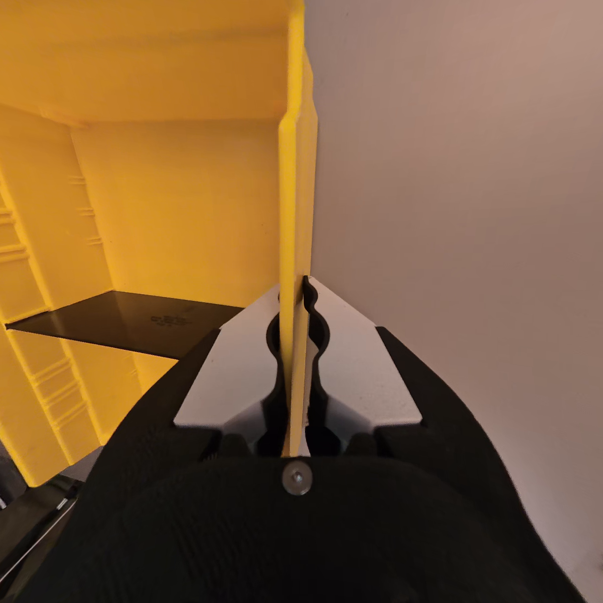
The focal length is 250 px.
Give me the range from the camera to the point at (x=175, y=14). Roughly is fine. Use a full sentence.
By my estimate, the point at (x=175, y=14) is 10 centimeters from the camera.
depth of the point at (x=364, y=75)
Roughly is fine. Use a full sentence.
The camera sees the point at (x=364, y=75) at a depth of 14 centimeters.
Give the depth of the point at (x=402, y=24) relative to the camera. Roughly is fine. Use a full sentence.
The distance between the lens and the point at (x=402, y=24) is 13 centimeters.
